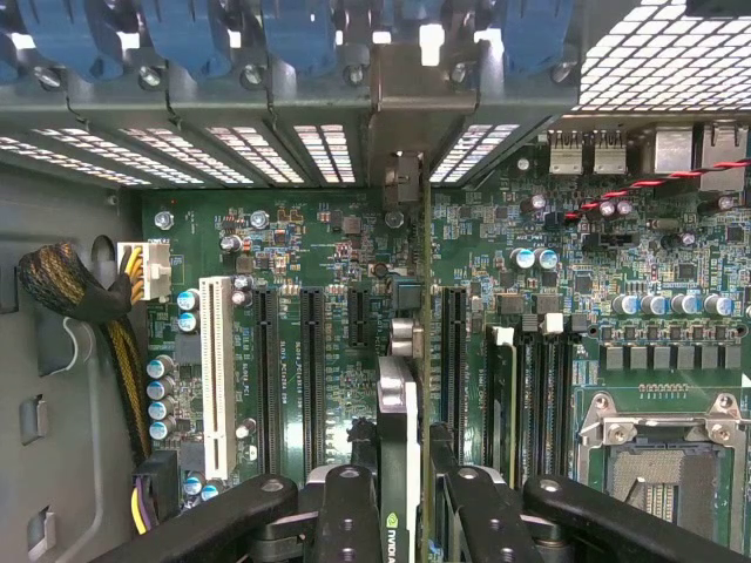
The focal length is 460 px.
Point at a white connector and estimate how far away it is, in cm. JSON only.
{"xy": [155, 252], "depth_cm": 18.8}
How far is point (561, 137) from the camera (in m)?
0.18
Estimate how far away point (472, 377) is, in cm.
20.6
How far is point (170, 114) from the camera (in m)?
0.10
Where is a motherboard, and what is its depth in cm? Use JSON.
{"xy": [590, 354], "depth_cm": 20.6}
